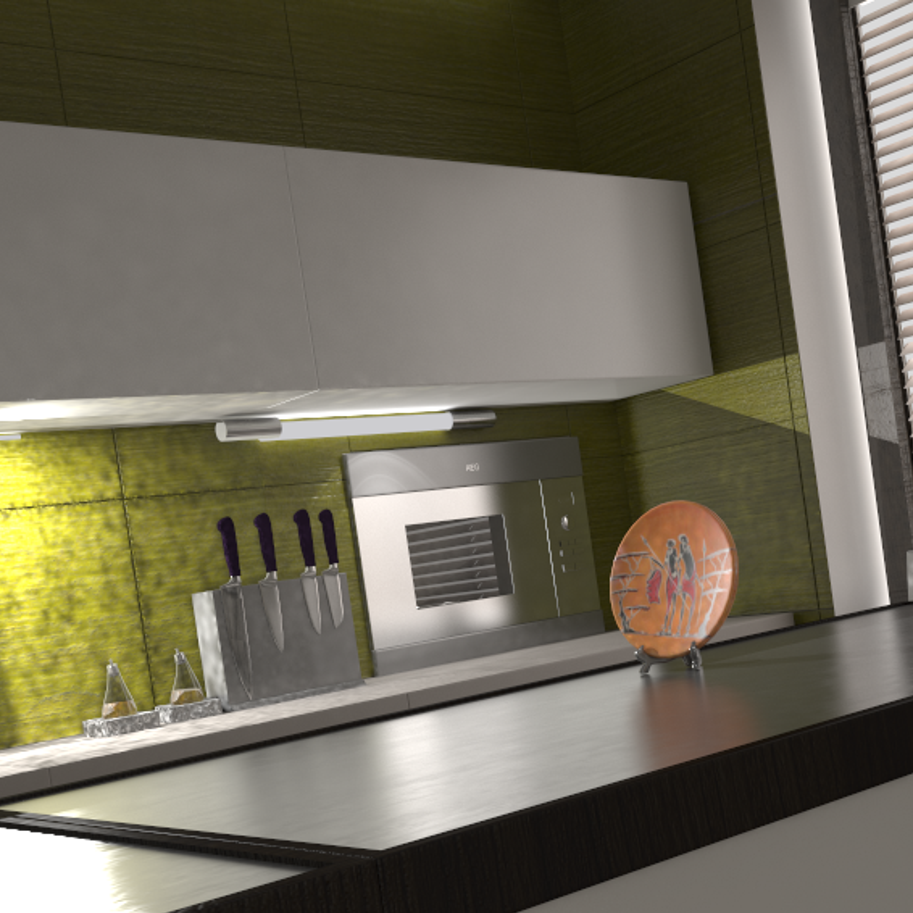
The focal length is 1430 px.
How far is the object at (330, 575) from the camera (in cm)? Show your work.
Edge pixels: (321, 511), (342, 623)
Physical size ~ 21.9 cm
Apparent size = sqrt((342 - 321)**2 + (623 - 511)**2) = 114 px
Distance from the camera = focal length * physical size / apparent size = 1430 * 21.9 / 114 = 274.7 cm
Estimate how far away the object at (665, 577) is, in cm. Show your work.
Edge pixels: (690, 501), (690, 668)
Physical size ~ 19.1 cm
Apparent size = 668 - 501 = 167 px
Distance from the camera = focal length * physical size / apparent size = 1430 * 19.1 / 167 = 163.6 cm
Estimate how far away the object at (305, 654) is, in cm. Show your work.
Edge pixels: (200, 652), (353, 626)
Physical size ~ 29.4 cm
Apparent size = sqrt((353 - 200)**2 + (652 - 626)**2) = 155 px
Distance from the camera = focal length * physical size / apparent size = 1430 * 29.4 / 155 = 271.2 cm
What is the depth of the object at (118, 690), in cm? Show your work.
Edge pixels: (112, 662), (106, 718)
Physical size ~ 9.9 cm
Apparent size = sqrt((112 - 106)**2 + (718 - 662)**2) = 56 px
Distance from the camera = focal length * physical size / apparent size = 1430 * 9.9 / 56 = 252.8 cm
